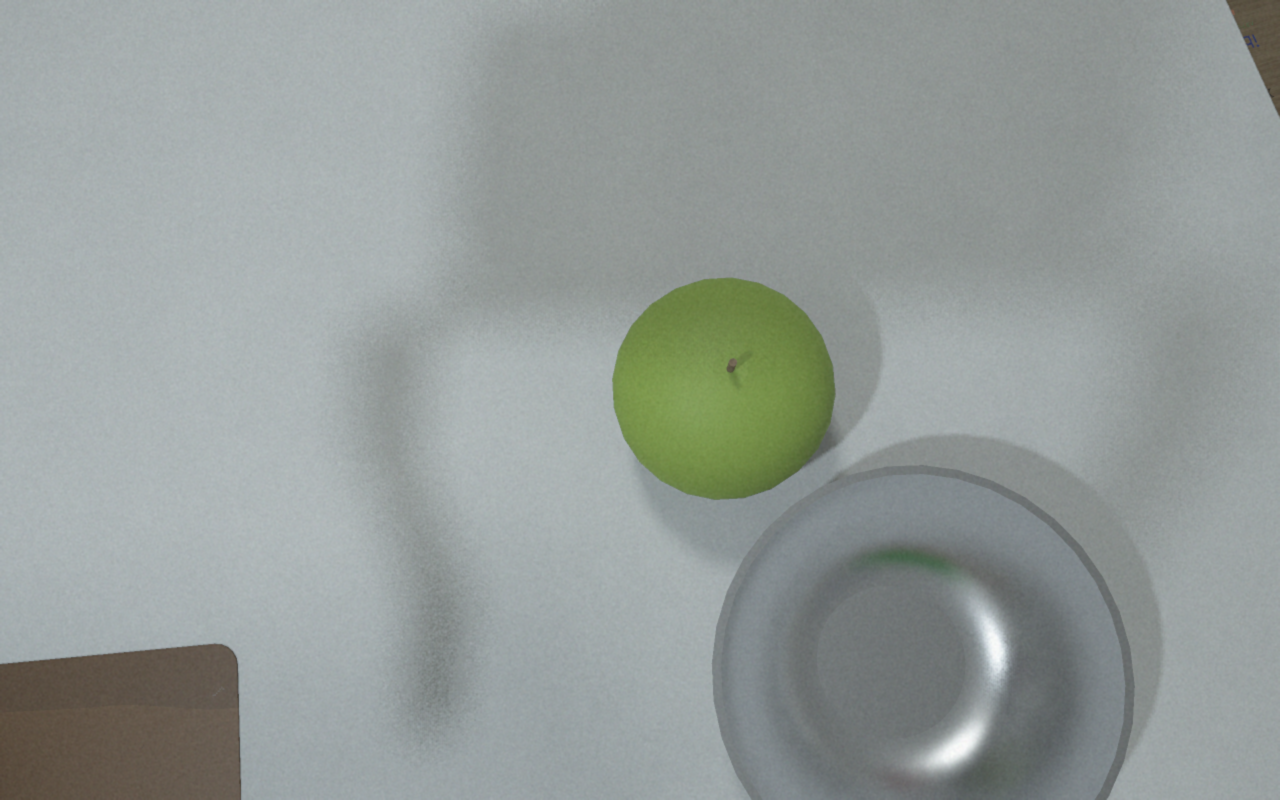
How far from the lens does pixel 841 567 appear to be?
13.87 inches

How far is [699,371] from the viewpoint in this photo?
30.0cm

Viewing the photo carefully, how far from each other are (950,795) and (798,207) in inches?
8.80

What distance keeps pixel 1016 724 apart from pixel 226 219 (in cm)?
35.5

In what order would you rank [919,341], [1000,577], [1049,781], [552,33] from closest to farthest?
[1049,781], [1000,577], [919,341], [552,33]

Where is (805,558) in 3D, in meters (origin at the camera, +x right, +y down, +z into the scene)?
(0.059, 0.057, 0.343)

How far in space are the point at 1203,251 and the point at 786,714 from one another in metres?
0.242

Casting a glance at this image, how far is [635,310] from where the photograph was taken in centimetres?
37.6

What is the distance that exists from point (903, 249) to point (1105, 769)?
196mm

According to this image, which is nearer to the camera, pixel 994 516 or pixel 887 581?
pixel 994 516

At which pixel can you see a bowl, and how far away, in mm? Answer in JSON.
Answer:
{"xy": [921, 649], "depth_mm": 349}

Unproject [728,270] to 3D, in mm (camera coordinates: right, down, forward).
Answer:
(35, -51, 378)

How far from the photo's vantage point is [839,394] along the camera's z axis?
1.211 ft

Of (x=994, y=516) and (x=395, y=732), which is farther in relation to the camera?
(x=395, y=732)

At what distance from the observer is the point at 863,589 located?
35.3cm

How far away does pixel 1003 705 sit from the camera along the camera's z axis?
1.119 feet

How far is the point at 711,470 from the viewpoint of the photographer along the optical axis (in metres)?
0.307

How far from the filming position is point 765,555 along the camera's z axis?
1.064 ft
